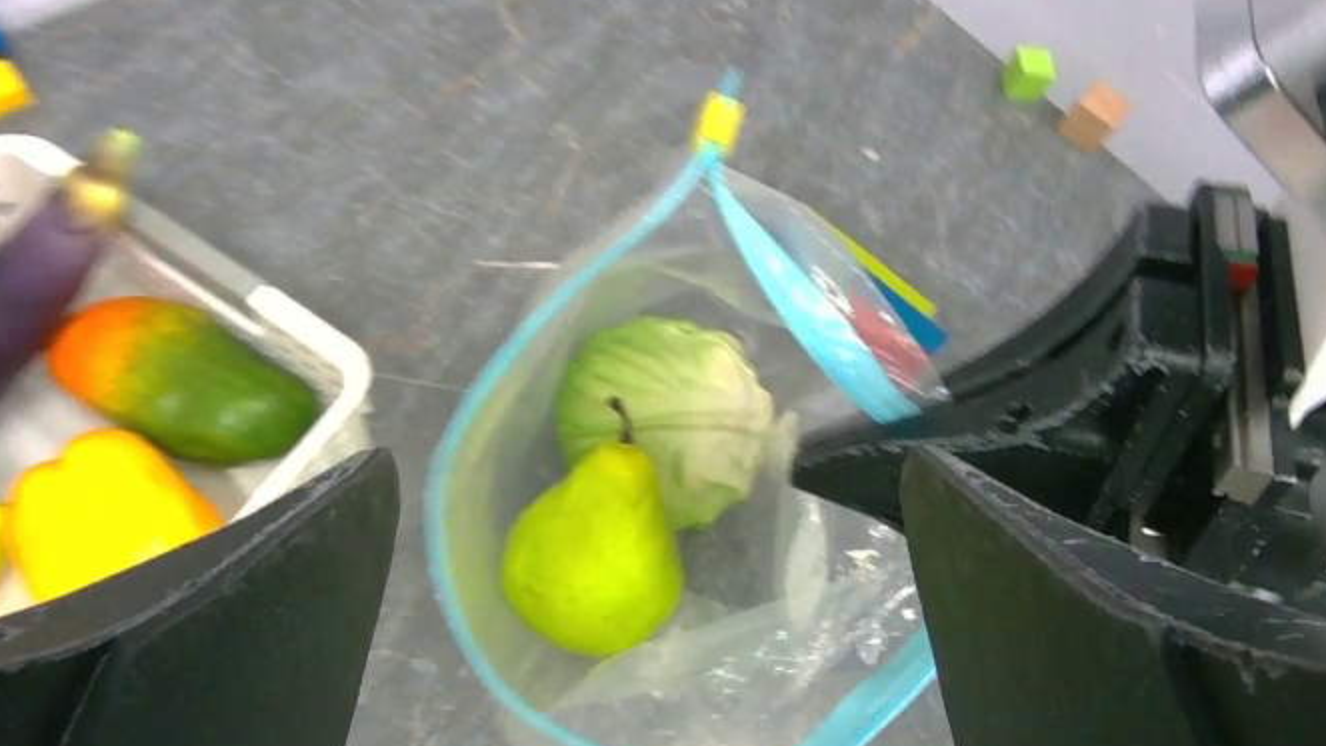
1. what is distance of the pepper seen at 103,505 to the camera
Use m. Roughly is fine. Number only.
0.33
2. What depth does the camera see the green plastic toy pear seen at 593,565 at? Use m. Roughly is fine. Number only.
0.33
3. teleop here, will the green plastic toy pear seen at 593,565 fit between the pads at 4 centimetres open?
No.
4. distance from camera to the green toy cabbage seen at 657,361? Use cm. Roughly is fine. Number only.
37
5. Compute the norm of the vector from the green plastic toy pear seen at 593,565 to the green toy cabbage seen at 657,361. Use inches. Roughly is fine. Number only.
4
